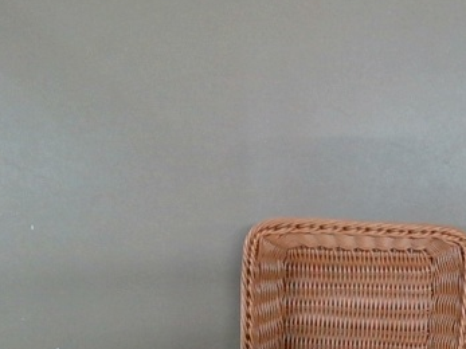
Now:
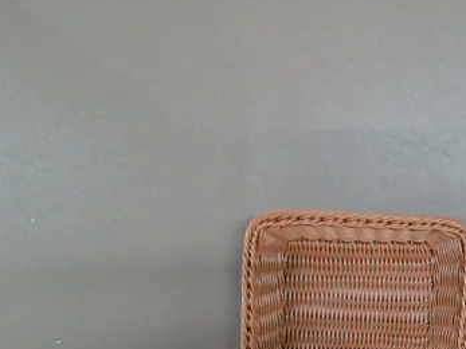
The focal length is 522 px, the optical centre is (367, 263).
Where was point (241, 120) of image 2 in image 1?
[240, 127]
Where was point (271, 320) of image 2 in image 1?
[271, 328]
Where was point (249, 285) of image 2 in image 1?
[248, 293]
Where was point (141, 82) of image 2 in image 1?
[141, 90]
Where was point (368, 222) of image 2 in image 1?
[368, 230]
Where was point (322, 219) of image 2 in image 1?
[322, 227]
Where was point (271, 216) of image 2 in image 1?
[271, 224]
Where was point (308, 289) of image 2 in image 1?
[307, 297]
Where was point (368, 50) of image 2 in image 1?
[368, 58]
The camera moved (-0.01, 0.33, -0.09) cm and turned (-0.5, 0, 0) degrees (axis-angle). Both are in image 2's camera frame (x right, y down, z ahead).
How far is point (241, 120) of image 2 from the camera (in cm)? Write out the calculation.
Same point in image 1: (240, 127)
Lens distortion: small
Without the rotation = (240, 127) rotated by (0.5, 0, 0) degrees = (240, 122)
Parallax in y = 122 - 120 = 2 px, too small to triangulate
Depth ≈ 57.0 cm
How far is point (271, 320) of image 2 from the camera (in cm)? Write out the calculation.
Same point in image 1: (271, 328)
Lens distortion: small
Without the rotation = (271, 328) rotated by (0.5, 0, 0) degrees = (271, 323)
Parallax in y = 323 - 320 = 3 px, too small to triangulate
Depth ≈ 57.6 cm
